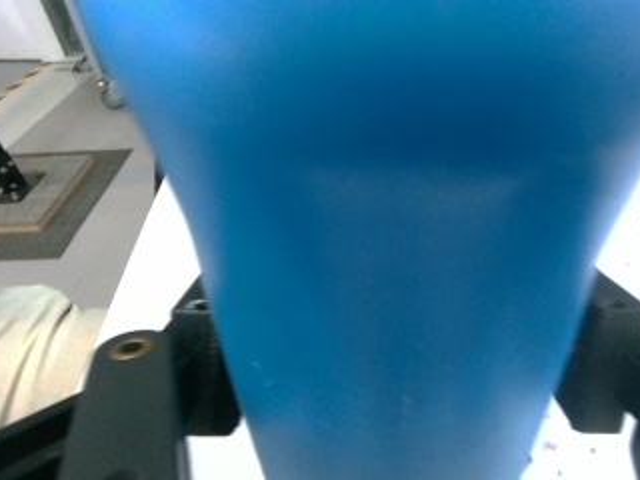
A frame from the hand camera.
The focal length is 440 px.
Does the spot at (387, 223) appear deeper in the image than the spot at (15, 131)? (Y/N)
N
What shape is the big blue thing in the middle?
It is tapered, getting narrower toward the bottom of the photo.
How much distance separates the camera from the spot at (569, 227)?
0.045 m
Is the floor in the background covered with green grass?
No, the floor is a plain grey surface with a mat on it.
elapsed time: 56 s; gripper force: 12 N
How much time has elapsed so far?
The elapsed time is 56 seconds.
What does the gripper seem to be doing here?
Gripping a blue object
